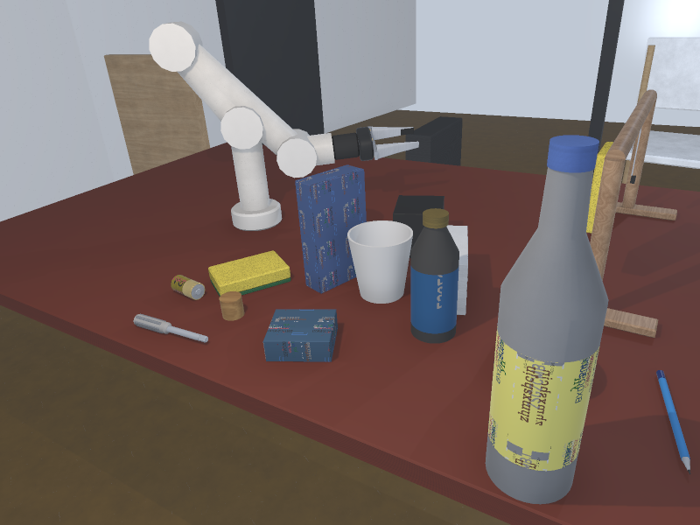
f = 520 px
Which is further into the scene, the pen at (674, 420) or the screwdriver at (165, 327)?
The screwdriver.

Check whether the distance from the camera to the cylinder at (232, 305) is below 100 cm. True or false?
True.

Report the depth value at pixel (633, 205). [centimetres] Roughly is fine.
98 cm.

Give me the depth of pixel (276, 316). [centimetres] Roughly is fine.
67 cm.

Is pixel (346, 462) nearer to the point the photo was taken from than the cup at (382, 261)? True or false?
False.

